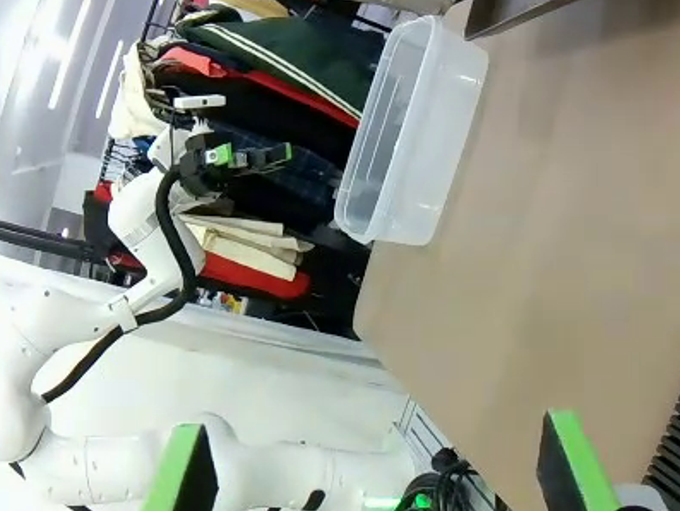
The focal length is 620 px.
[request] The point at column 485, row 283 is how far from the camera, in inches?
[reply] 27.3 in
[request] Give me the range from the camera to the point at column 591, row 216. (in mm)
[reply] 536 mm
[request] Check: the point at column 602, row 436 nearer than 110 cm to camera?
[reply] yes
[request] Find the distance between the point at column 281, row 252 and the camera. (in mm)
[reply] 2132 mm
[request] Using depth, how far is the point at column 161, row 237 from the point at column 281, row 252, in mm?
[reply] 1249 mm
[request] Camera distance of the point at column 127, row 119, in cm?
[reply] 195.0 cm
